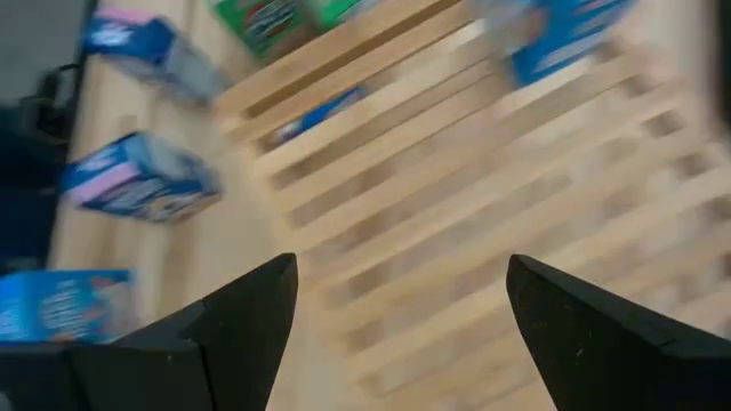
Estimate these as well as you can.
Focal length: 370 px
**Question:** How far laterally do the gripper fingers have to travel to be aligned with the blue cereal box at pixel [141, 180] in metres? Count right as positive.
**Answer:** -0.203

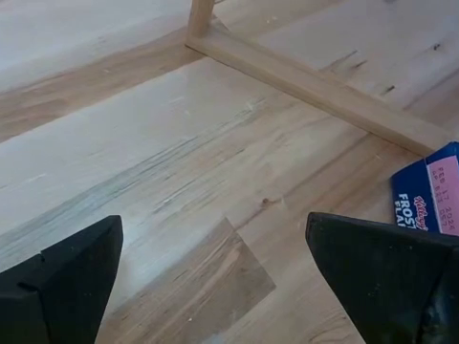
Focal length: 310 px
**Question:** How far laterally do the gripper fingers have to travel to be aligned with the blue cereal box at pixel [441, 186] in metres? Positive means right.
**Answer:** +0.111

